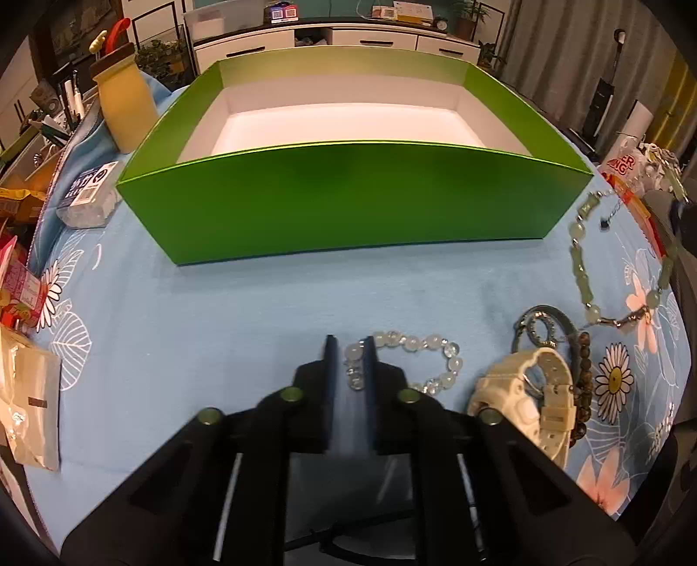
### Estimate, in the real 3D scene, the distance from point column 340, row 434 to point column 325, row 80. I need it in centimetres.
30.0 cm.

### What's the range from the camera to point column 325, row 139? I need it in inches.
8.4 in.

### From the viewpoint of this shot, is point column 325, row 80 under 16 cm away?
No.

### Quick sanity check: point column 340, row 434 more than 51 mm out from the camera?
Yes.

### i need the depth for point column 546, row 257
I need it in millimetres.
164 mm.

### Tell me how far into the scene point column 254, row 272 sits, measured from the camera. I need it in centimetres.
14.6 cm.

